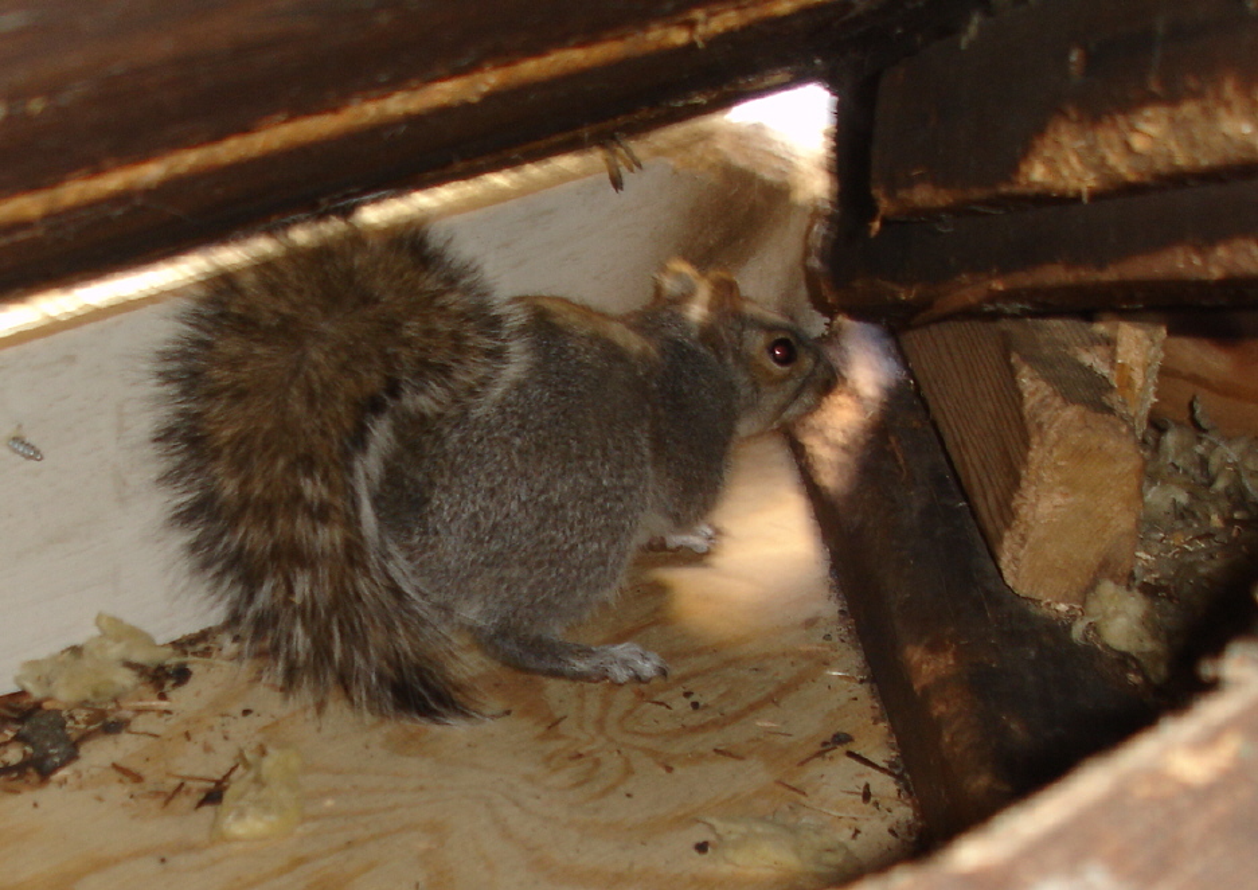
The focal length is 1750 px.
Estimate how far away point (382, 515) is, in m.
0.594
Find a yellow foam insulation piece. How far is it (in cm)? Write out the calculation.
Location: (94, 664)
Endpoints: (23, 689), (170, 647)
Size in pixels = sqrt((170 - 23)^2 + (689 - 647)^2) = 153 px
True size ≈ 5.5 cm
Depth = focal length * true size / size in pixels = 1750 * 5.5 / 153 = 62.9 cm
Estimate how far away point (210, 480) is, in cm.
57.8
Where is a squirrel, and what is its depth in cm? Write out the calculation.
Location: (450, 457)
Endpoints: (176, 495), (832, 387)
Size in pixels = sqrt((832 - 176)^2 + (495 - 387)^2) = 665 px
True size ≈ 22.4 cm
Depth = focal length * true size / size in pixels = 1750 * 22.4 / 665 = 58.9 cm
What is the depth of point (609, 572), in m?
0.632
